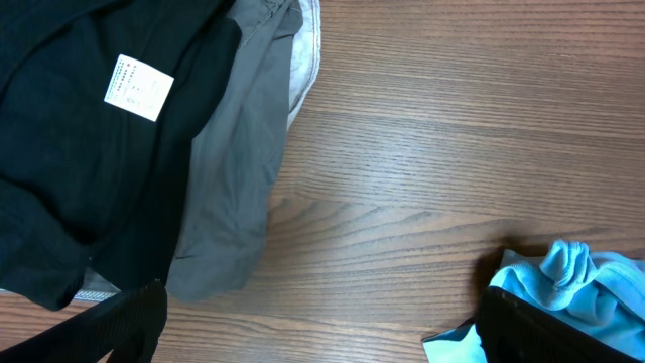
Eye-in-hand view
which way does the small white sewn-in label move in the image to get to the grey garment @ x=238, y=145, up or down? down
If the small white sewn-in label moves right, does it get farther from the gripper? no
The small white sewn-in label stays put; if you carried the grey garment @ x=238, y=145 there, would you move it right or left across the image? left
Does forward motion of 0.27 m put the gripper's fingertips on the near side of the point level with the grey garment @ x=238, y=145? no
